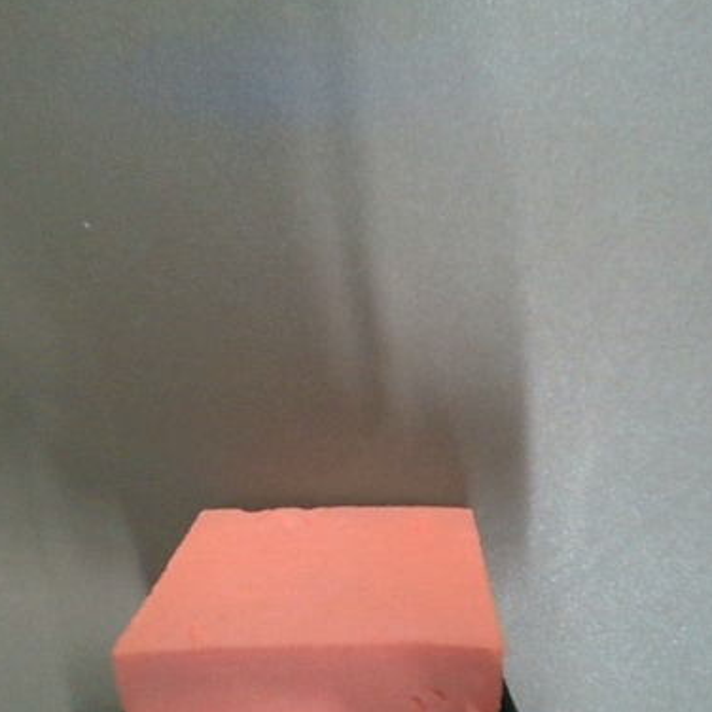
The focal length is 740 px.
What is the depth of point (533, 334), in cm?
15.9
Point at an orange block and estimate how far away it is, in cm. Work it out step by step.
Location: (307, 659)
Opposite edges: (122, 694), (500, 694)
Apparent span = 500 − 122 = 378 px
True span ≈ 5.7 cm
Distance from the camera = focal length × true span ÷ apparent span = 740 × 5.7 ÷ 378 = 11.2 cm
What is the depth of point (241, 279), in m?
0.16
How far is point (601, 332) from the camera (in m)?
0.16
